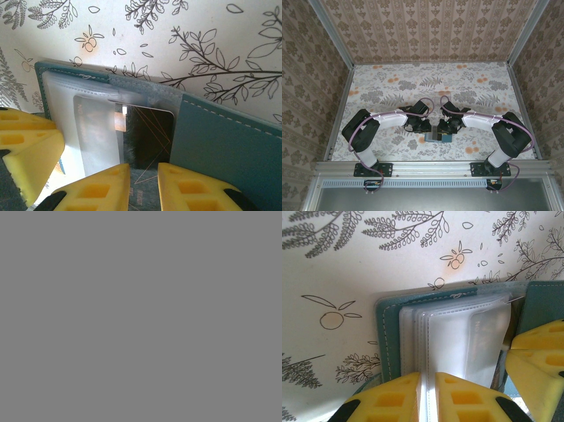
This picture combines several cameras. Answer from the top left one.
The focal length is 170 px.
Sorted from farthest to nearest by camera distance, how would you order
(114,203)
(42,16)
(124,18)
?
(42,16) > (124,18) > (114,203)

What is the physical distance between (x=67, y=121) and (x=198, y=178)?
0.084 m

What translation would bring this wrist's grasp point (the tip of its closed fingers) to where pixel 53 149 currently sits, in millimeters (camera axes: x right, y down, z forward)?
(-56, -8, 12)

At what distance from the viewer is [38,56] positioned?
0.371ft

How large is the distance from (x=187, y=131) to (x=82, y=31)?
7.3 centimetres

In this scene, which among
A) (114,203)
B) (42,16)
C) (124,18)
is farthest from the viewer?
(42,16)

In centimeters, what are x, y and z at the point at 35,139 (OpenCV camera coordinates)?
(-5.9, 1.9, 9.4)

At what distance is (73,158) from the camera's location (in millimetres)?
129

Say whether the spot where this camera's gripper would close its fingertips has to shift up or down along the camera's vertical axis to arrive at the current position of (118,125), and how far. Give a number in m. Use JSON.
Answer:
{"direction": "up", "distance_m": 0.025}

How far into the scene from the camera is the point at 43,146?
0.315ft

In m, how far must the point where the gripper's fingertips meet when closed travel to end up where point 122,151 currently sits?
0.016

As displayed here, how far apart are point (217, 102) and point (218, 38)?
0.085 feet

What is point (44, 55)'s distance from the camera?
110 mm

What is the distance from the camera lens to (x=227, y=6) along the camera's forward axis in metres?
0.060

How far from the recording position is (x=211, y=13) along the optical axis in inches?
2.47

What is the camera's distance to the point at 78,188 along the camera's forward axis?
0.213 ft

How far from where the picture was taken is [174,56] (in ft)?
0.246

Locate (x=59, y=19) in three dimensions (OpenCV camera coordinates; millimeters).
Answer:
(-45, -47, 93)

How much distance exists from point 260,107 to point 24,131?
0.392 ft

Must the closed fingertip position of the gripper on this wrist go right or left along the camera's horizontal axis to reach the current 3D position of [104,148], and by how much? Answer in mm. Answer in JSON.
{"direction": "left", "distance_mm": 24}

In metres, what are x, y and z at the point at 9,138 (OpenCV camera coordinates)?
(-0.071, 0.018, 0.091)

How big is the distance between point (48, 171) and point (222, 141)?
0.316ft

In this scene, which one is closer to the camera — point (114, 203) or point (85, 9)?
point (114, 203)

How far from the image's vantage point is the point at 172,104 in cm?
7.6

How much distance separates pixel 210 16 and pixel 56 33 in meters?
0.083

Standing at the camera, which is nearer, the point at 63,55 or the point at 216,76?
the point at 216,76

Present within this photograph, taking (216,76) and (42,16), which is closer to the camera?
(216,76)
